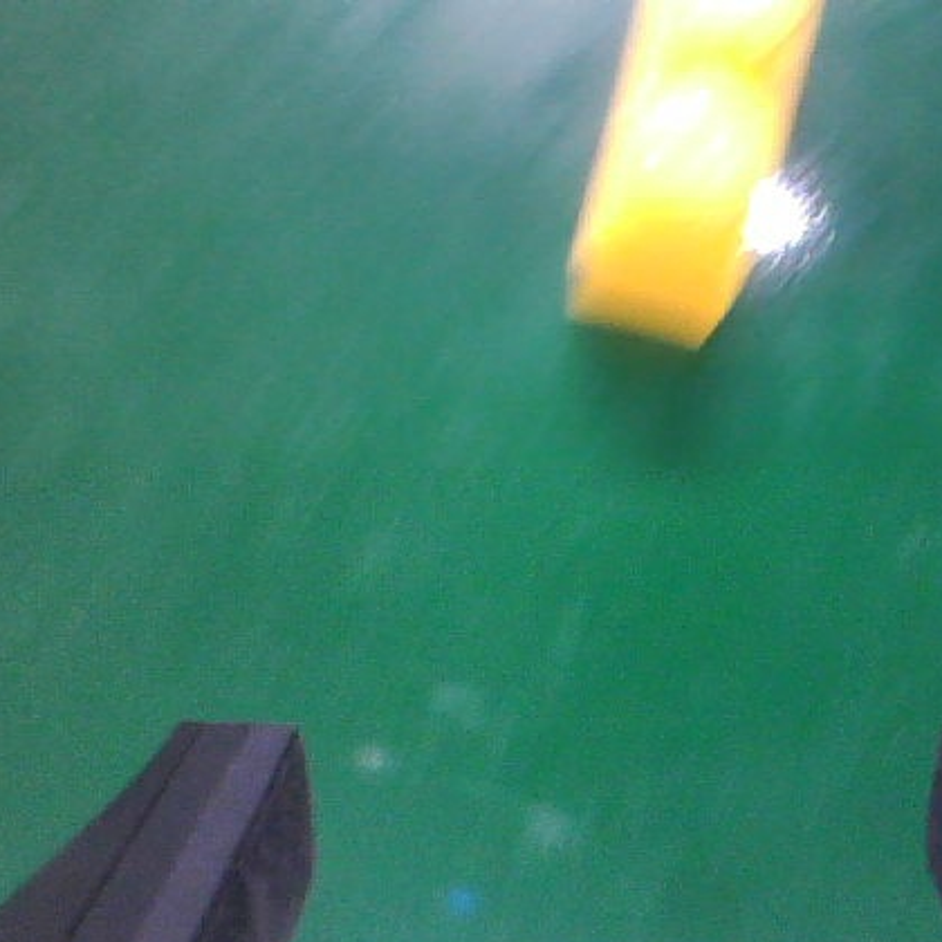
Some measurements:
Describe the move, relative to the hand, that would put the fingertips at the yellow two-stud brick at (x=714, y=68). Measure in mm. Format: JSON Use signs: + is right and up and forward. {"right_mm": 17, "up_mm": 71, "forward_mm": 120}
